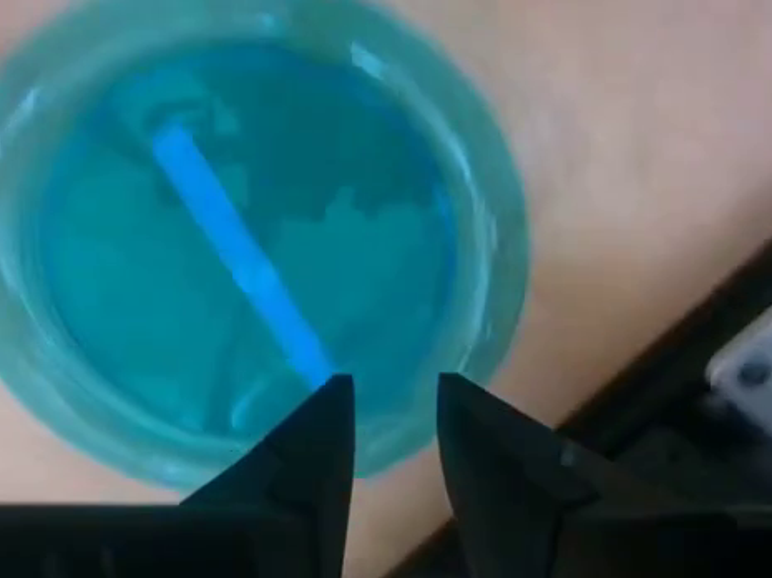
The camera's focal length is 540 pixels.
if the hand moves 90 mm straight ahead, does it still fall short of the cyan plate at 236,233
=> nope
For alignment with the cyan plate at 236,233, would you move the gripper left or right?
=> The cyan plate at 236,233? left.
